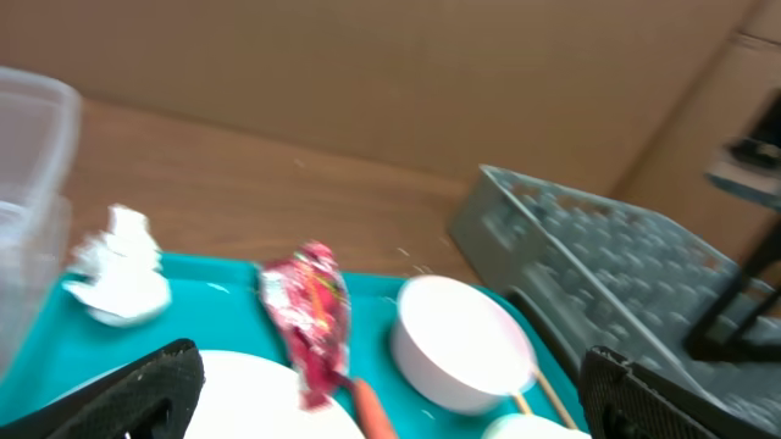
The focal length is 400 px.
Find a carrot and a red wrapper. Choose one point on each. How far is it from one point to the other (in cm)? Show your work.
Carrot: pixel (372, 418), depth ~ 25.9 cm
Red wrapper: pixel (305, 298), depth ~ 32.2 cm
Difference in the image plane ~ 8.8 cm
Depth difference = 32.2 - 25.9 = 6.3 cm
Straight-line distance = sqrt(difference in the image plane**2 + depth difference**2) = sqrt(8.8**2 + 6.3**2) = 10.8 cm
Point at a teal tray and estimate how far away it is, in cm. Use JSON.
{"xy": [75, 348], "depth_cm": 23.7}
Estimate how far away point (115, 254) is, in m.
0.255
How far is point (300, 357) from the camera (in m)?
0.271
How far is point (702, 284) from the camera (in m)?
0.698
